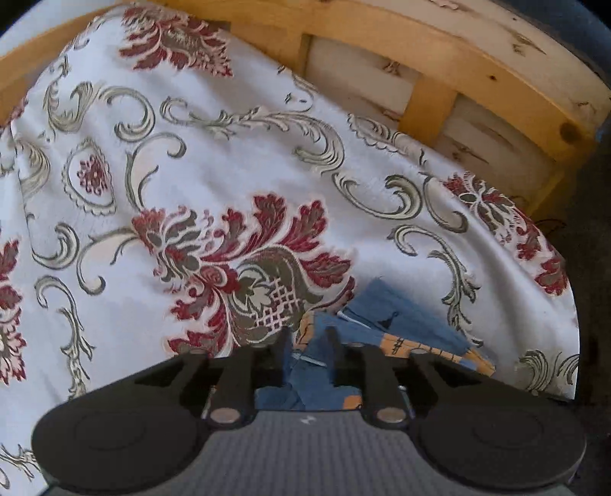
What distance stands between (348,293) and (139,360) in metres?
0.15

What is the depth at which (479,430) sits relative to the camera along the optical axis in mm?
48

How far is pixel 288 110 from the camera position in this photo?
25.5 cm

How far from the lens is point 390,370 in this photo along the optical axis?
0.262ft

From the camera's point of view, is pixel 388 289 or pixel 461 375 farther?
pixel 388 289

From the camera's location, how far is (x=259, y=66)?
26.6 cm

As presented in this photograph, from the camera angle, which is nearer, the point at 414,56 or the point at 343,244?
the point at 343,244

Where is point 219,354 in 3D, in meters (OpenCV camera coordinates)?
(-0.059, 0.061, 0.176)

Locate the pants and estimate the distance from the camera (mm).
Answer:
(382, 305), 176 mm

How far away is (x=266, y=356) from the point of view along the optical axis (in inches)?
3.70

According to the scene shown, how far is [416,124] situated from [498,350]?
0.799 ft

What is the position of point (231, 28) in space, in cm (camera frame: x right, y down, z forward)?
(-10.7, -32.5, 28.0)

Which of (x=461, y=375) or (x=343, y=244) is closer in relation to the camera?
(x=461, y=375)

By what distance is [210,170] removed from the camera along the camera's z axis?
0.695 feet

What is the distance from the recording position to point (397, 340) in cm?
15.6

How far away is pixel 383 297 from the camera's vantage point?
17.5cm

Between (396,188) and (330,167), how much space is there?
0.06 metres

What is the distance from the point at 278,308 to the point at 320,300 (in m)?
0.03
